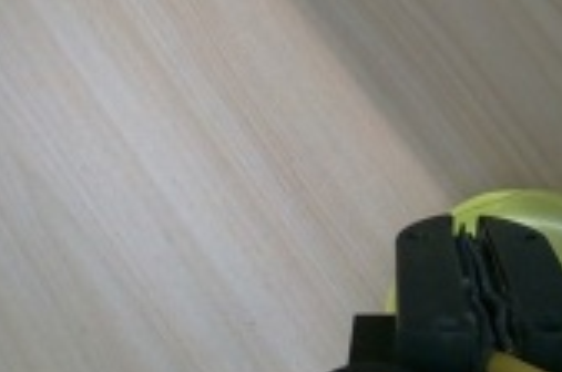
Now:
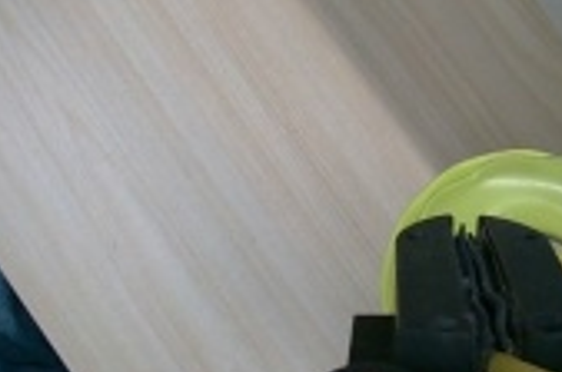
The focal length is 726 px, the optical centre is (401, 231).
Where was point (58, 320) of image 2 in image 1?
out of view
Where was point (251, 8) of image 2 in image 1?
[245, 33]
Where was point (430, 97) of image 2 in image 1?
[470, 143]
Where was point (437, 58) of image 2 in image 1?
[478, 92]
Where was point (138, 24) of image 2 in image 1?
[107, 56]
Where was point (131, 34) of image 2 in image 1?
[99, 68]
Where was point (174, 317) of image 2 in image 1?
out of view
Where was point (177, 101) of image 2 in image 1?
[156, 150]
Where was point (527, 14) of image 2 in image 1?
out of view
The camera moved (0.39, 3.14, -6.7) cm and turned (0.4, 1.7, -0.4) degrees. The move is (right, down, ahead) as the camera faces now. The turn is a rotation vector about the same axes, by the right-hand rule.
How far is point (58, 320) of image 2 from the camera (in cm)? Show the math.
In image 1: out of view, so can't triangulate
Estimated depth ≈ 33.4 cm
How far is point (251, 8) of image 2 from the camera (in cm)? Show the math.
In image 1: (245, 33)
Lens distortion: small
With the camera's turn undone = (245, 33) rotated by (-0.4, -1.7, 0.4) degrees = (224, 36)
Shift in y = 36 - 8 = 28 px
Pixels from centre = 36 - 231 = -195 px
Depth = (focal length × move down - pixels from centre × move ahead) / shift = (726 × 3.14 - (-195) × (-6.7)) / 28 = (2279.64 - 1306.5) / 28 = 973.14 / 28 = 34.8 cm
